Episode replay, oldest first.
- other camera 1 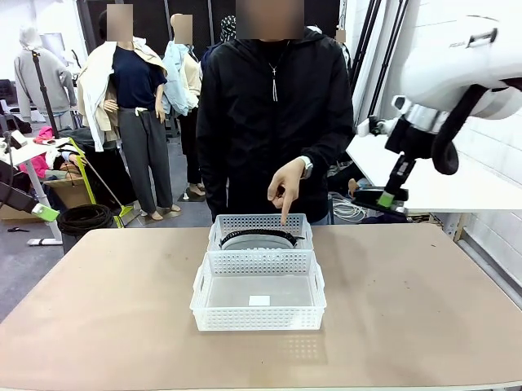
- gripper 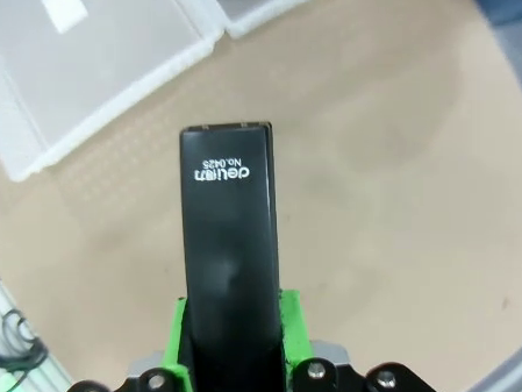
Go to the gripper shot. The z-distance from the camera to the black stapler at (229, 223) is 126 mm.
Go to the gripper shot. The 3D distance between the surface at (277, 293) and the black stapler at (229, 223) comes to 26 mm.
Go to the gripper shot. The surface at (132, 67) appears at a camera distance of 376 mm.
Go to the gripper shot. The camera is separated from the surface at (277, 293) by 127 mm.
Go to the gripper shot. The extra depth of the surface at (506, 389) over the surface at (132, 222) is 1013 mm.
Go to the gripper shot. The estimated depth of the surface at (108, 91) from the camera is 377 mm.
